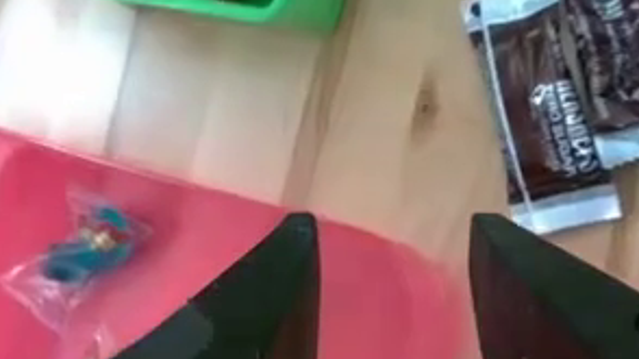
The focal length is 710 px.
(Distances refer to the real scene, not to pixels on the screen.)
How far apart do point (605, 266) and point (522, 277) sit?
0.462 feet

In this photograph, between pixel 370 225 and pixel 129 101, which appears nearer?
pixel 370 225

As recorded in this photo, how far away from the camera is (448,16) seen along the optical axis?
242 millimetres

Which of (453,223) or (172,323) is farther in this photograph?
(453,223)

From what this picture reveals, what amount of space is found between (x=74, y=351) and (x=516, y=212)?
7.59 inches

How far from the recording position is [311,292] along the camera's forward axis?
8.9cm

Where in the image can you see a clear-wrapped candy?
(77,244)

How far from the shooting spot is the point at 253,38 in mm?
281

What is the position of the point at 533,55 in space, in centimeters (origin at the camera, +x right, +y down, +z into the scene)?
(6.7, -3.9, 21.7)

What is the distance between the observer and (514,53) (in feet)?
0.721

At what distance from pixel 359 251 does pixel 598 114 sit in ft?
0.301

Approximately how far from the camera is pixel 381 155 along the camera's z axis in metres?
0.248

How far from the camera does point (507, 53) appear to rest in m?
0.221

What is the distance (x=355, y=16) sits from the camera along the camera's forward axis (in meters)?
0.259

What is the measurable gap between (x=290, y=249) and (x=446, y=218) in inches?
5.90

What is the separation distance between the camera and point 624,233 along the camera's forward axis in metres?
0.208

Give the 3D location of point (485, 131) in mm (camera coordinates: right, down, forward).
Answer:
(55, -16, 231)

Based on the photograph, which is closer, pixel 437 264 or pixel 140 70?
pixel 437 264
